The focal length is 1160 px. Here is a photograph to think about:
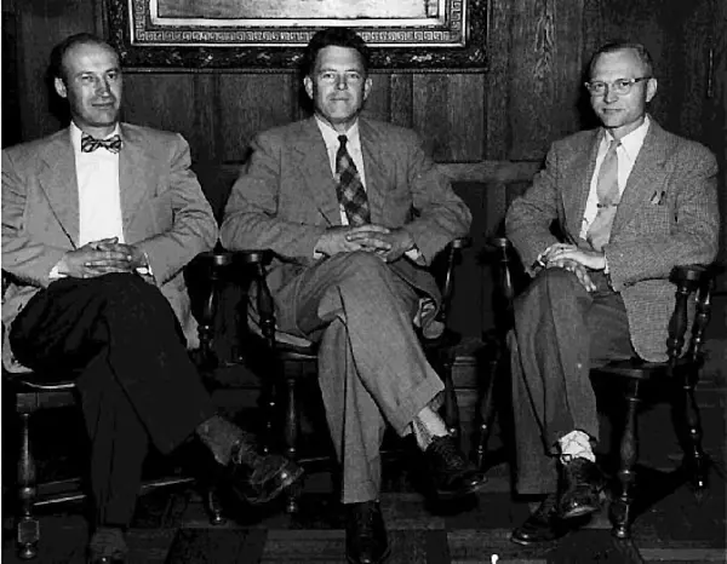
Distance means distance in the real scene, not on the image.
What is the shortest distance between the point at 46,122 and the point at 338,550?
2.32m

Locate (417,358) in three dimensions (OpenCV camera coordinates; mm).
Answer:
(164, 234, 3535)

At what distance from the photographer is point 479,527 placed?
376 centimetres

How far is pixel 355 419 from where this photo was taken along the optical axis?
11.7 ft

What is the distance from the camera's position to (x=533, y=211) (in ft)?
13.8

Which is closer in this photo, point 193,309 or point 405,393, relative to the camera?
point 405,393

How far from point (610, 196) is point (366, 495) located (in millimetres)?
1384

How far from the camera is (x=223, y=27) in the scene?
4785 mm

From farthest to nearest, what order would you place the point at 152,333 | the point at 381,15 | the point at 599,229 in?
the point at 381,15 → the point at 599,229 → the point at 152,333

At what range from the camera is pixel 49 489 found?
3771 mm

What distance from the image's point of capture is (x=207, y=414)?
3.46 meters

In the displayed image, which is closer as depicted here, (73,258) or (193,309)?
(73,258)

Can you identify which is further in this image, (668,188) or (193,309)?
(193,309)

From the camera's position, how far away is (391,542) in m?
3.64

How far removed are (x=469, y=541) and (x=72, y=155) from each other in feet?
6.06

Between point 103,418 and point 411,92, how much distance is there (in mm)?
2157

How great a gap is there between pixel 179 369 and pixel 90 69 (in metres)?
1.13

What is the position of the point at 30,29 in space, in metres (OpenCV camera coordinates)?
(-1.37, -1.04, 4.78)

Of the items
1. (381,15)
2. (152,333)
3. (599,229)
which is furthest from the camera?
(381,15)

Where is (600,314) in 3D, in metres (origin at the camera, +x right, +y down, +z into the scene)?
(0.78, 0.11, 3.82)

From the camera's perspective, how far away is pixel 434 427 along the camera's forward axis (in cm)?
354

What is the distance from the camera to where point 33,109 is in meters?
4.85

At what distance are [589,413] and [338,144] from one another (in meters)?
1.40
